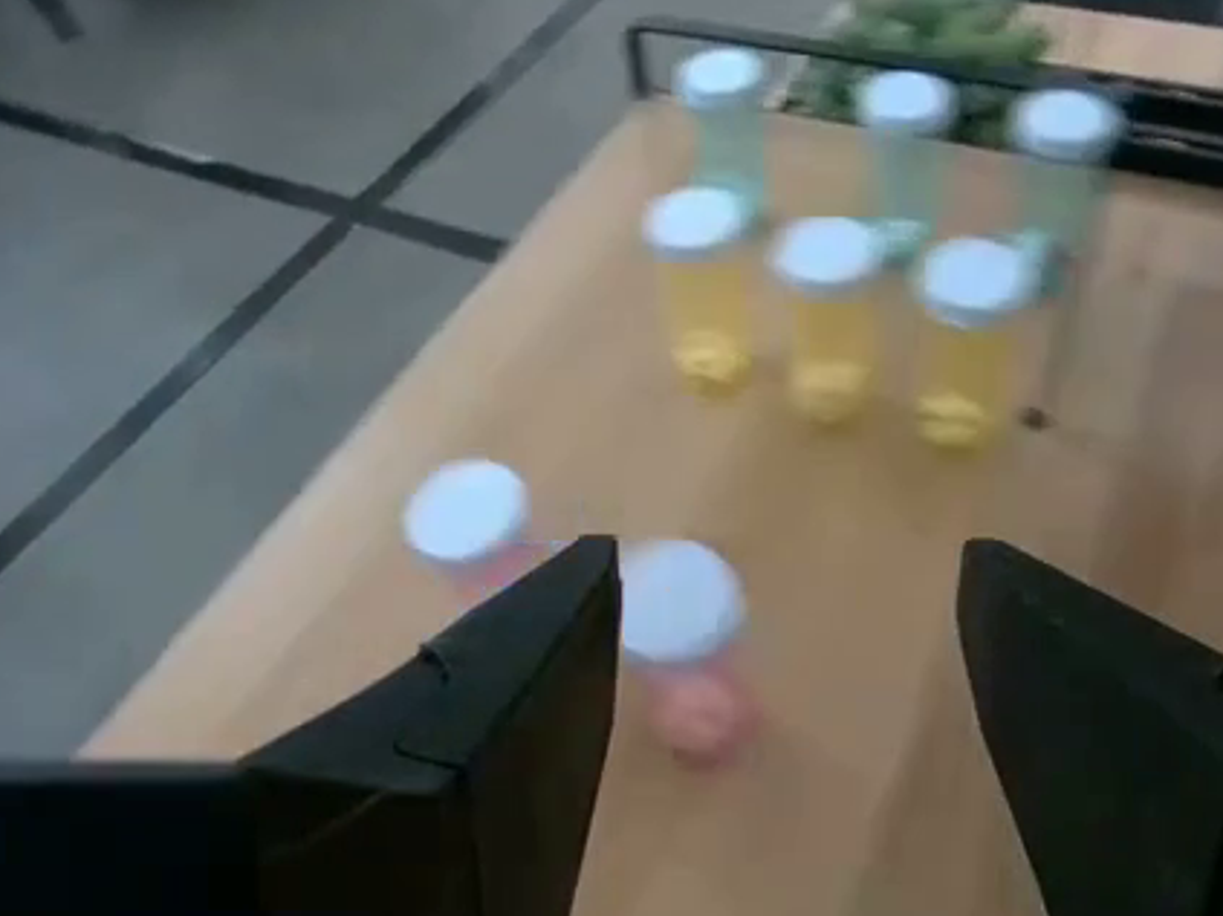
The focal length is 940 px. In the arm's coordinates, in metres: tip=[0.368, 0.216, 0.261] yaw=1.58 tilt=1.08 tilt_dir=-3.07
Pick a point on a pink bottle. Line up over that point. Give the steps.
Pink bottle: pixel (680, 588)
Going straight down, the gripper lands at: (837, 892)
Gap right in the picture ≈ -0.027 m
Gap up in the picture ≈ 0.041 m
Picture right, in the arm's axes = (cos(yaw), sin(yaw)) = (cos(1.58), sin(1.58)) = (-0.009, 1.000)
Picture up, in the arm's axes = (-sin(yaw), cos(yaw)) = (-1.000, -0.009)
Move = gap right × picture right + gap up × picture up = -0.027 × (-0.009, 1.000) + 0.041 × (-1.000, -0.009) = (-0.041, -0.027) m
Goal = tip + move = (0.368, 0.216) + (-0.041, -0.027) = (0.327, 0.189) m
Distance to move = √((-0.041)² + (-0.027)²) = 0.049 m
Lined up before the move (within 0.02 m)? 0.049 ≥ 0.02, so no
